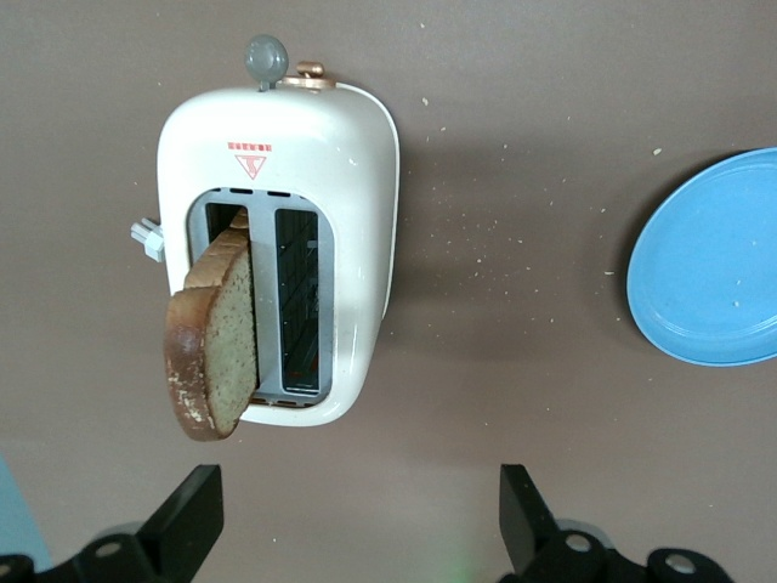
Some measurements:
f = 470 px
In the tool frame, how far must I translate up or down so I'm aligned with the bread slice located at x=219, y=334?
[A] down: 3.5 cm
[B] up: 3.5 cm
B
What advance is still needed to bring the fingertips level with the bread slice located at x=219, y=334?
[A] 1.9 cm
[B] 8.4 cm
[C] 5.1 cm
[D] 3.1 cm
B
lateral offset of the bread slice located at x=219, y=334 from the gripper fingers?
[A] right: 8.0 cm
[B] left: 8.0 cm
B
